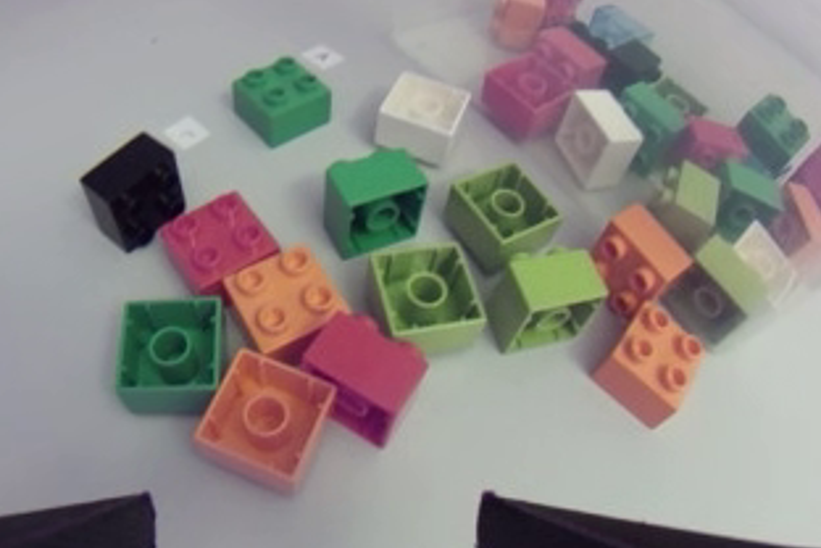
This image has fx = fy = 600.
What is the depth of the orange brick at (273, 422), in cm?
17.2
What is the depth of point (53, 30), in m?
0.294
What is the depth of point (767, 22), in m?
0.111
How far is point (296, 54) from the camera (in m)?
0.280
